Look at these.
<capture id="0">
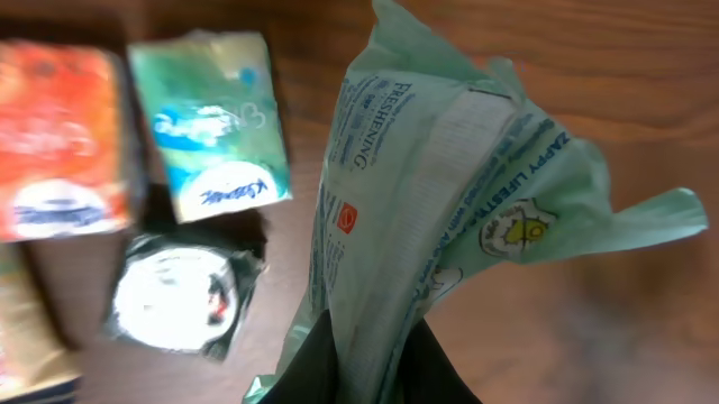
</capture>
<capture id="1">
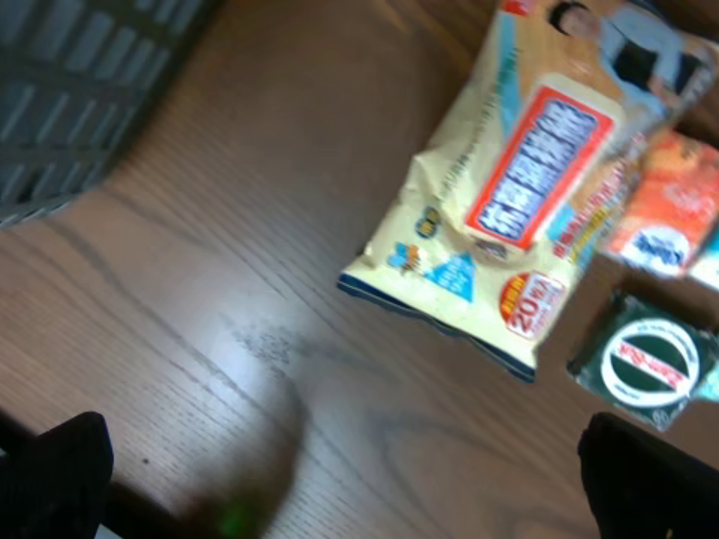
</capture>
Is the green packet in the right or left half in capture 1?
right
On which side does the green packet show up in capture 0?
left
